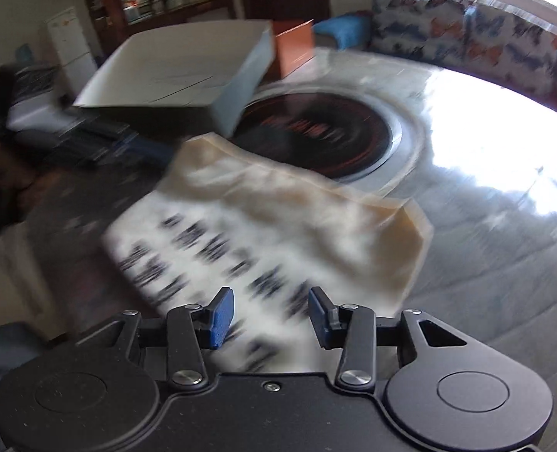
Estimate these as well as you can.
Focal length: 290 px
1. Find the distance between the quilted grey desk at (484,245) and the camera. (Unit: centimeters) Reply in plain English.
18.4 cm, roughly.
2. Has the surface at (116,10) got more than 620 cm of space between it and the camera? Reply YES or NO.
NO
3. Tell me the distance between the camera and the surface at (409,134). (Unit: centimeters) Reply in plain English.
29.2 cm from the camera.
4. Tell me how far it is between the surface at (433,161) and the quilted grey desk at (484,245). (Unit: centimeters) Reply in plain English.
Just about 10.8 cm.
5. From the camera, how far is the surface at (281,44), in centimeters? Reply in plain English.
Roughly 39.4 cm from the viewpoint.
